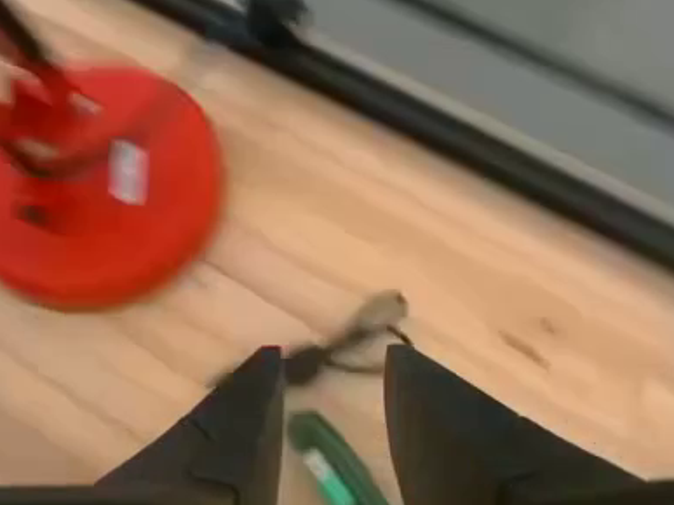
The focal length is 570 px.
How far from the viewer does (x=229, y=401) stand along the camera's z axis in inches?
3.00

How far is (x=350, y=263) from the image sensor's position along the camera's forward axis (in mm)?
316

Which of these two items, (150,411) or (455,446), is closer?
(455,446)

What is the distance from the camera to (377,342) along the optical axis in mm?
300

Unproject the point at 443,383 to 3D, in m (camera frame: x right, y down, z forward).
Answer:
(0.016, 0.020, 0.087)

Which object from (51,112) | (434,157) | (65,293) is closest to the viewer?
(51,112)

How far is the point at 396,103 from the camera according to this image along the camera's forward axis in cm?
34.6

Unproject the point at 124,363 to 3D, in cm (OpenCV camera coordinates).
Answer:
(-10.9, 5.6, 27.8)

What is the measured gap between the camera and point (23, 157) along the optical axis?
0.235 m

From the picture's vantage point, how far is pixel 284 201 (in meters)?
0.327

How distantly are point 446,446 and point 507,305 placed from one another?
0.829 feet

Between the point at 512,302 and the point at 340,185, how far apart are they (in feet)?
0.382

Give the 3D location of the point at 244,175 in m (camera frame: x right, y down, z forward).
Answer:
(-0.055, -0.045, 0.331)

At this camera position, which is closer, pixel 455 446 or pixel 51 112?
pixel 455 446

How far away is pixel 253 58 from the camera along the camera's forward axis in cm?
36.3

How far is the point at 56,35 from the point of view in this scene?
359mm

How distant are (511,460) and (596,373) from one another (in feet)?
0.890

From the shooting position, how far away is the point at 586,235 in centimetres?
34.1

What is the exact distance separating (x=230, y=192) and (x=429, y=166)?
0.120 meters

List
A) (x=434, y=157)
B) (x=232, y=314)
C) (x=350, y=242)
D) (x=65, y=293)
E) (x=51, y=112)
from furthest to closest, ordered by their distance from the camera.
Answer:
1. (x=434, y=157)
2. (x=350, y=242)
3. (x=232, y=314)
4. (x=65, y=293)
5. (x=51, y=112)

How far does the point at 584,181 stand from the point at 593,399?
0.403ft

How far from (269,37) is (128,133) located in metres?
0.112

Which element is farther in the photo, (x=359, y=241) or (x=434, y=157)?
(x=434, y=157)
